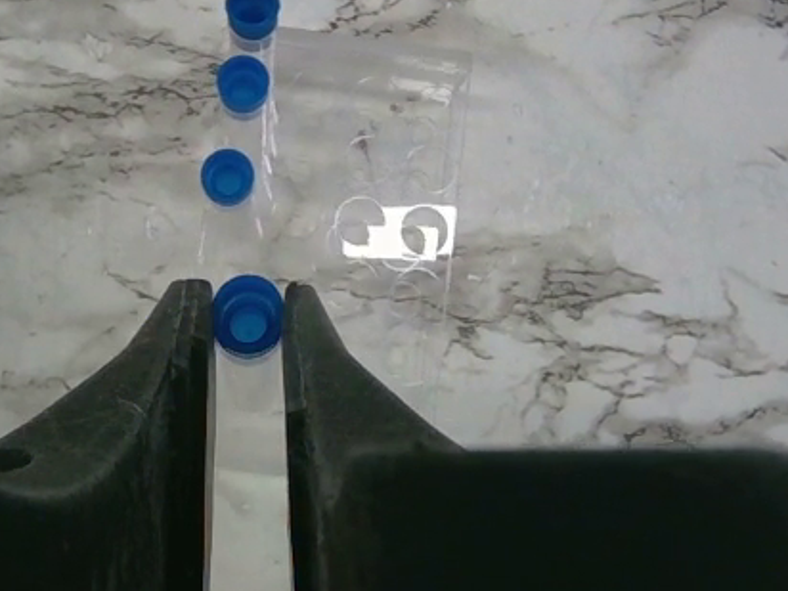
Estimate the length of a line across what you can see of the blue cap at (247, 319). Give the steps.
Physical span ≈ 1.4 cm
Edges: (247, 276), (247, 358)
Span in the image = 358 - 276 = 82 px
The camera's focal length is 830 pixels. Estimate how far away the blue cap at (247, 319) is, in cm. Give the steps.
Distance from the camera = focal length × physical span / span in the image = 830 × 1.4 / 82 = 14.2 cm
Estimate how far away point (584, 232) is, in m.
0.28
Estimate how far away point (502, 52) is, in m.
0.29
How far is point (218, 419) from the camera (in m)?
0.27
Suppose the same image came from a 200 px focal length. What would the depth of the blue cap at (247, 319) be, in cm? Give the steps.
Distance from the camera = focal length × physical span / span in the image = 200 × 1.4 / 82 = 3.4 cm
